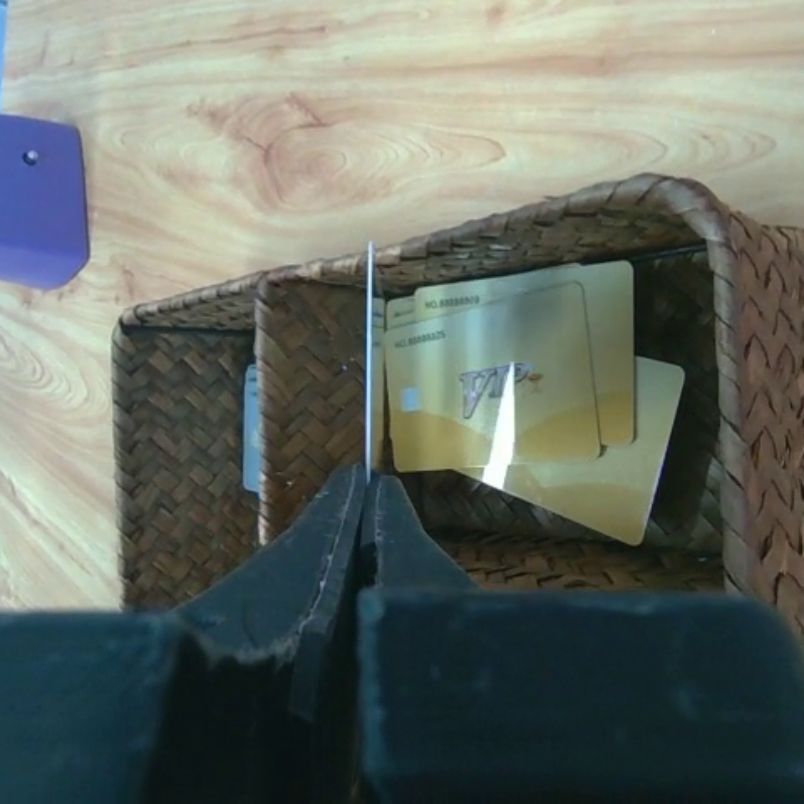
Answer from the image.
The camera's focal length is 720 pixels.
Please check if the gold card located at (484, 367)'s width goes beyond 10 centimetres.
no
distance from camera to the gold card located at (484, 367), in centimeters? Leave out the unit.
24.3
